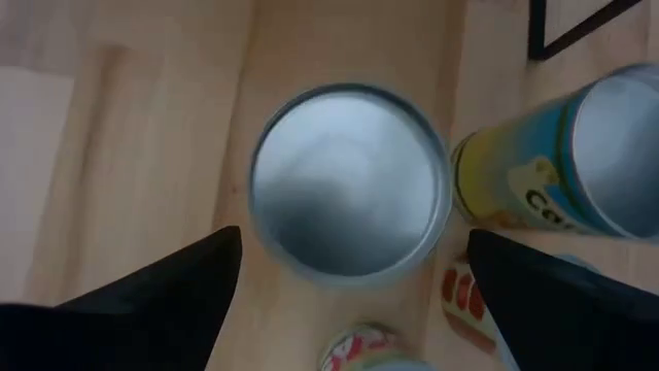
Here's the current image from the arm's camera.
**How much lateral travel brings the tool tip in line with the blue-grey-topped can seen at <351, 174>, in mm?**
left: 3

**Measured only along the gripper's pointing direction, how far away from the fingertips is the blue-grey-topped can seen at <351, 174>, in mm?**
19

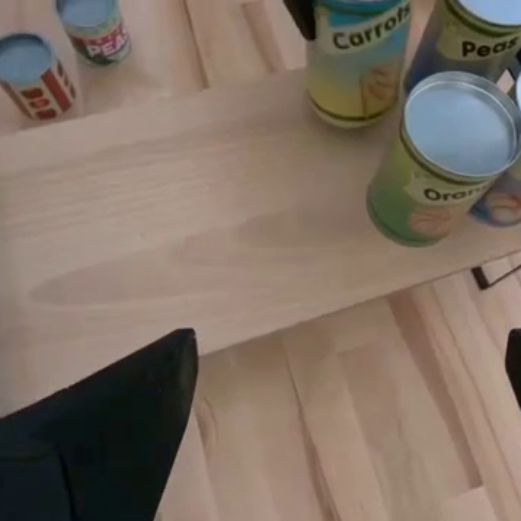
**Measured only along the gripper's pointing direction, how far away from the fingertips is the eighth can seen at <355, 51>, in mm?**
215

